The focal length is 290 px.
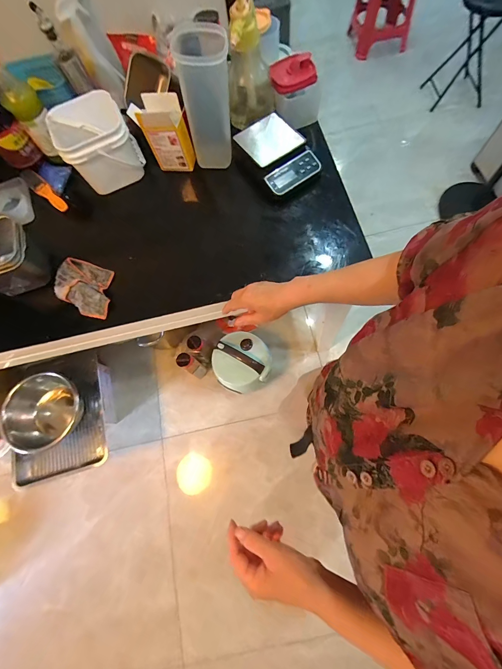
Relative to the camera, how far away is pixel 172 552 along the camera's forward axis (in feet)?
3.936

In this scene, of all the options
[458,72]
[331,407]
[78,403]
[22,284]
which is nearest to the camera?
[331,407]

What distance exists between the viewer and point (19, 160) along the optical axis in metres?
0.890

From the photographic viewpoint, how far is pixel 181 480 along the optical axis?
127.9 centimetres

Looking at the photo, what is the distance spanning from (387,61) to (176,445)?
2.833m

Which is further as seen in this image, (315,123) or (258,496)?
(258,496)

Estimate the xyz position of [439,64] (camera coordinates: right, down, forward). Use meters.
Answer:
(1.196, -1.713, 1.781)

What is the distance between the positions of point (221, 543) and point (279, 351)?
0.844 metres

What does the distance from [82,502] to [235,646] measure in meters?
0.819

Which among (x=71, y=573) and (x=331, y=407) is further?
(x=71, y=573)

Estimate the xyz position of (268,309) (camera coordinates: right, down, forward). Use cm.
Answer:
(3.1, -4.1, 48.5)

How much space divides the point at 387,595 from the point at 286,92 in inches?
40.03

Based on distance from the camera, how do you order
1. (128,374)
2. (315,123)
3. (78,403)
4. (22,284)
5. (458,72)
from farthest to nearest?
(458,72)
(128,374)
(78,403)
(315,123)
(22,284)

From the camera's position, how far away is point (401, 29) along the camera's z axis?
1883 mm

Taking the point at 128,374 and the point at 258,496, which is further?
the point at 128,374

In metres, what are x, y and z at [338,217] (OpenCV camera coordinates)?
(0.223, -0.296, 0.722)

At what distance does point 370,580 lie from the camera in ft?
0.874

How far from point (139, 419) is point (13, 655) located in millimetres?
915

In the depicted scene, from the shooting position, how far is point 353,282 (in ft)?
1.467

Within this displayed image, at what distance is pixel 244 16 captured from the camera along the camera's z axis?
61.8 centimetres

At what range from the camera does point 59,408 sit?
115.1 cm

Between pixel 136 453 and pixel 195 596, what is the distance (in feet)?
1.951

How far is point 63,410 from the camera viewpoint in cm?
116.4
